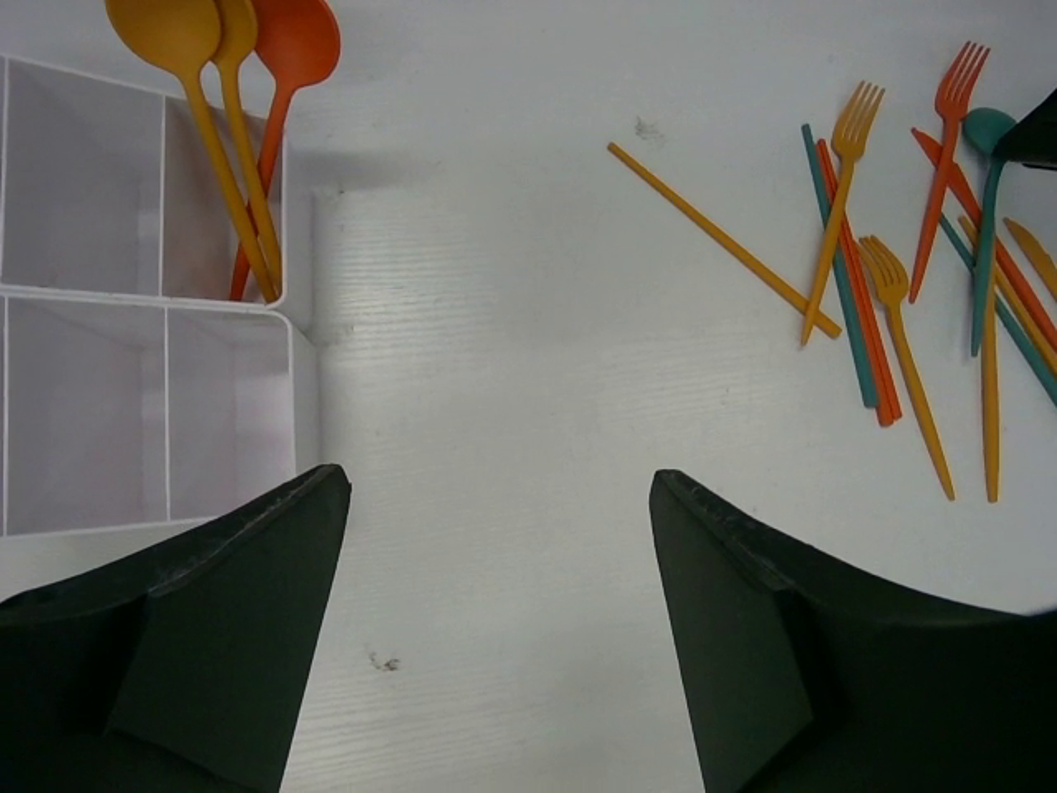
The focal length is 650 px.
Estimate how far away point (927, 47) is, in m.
0.432
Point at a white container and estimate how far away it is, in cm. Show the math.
Position in the image: (96, 354)
Edge pixels: (159, 94), (159, 524)
Size in the image = 524 - 94 = 430 px
Real size: about 21.6 cm
Depth = focal length * real size / size in the image = 650 * 21.6 / 430 = 32.7 cm
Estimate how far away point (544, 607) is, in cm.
37.3
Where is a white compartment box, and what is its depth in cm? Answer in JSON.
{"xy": [111, 202], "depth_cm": 32.9}
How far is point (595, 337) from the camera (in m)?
0.389
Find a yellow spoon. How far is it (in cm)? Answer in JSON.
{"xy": [174, 33], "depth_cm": 26.8}
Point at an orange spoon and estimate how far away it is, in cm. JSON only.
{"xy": [299, 37], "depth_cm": 27.9}
